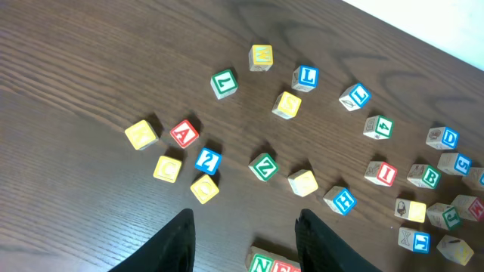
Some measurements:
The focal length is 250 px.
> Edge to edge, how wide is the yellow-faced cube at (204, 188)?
30 mm
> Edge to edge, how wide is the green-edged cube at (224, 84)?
34 mm
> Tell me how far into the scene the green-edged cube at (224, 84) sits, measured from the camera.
352 mm
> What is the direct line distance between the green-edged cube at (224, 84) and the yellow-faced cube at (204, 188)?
149 mm
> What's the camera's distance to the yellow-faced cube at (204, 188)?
336 mm
